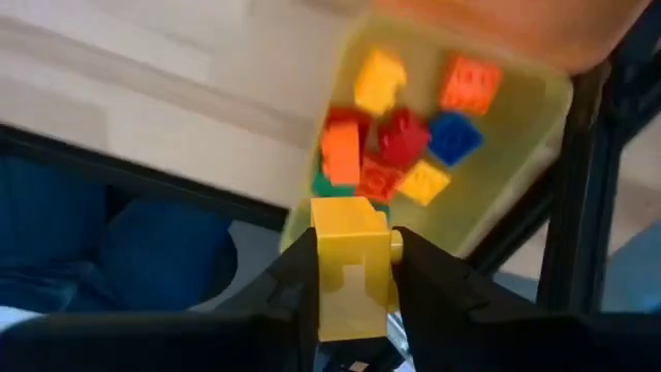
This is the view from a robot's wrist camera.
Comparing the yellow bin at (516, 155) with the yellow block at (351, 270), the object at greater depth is the yellow bin.
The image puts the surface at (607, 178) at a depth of 184 millimetres.
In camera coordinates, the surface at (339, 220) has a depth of 95 millimetres.
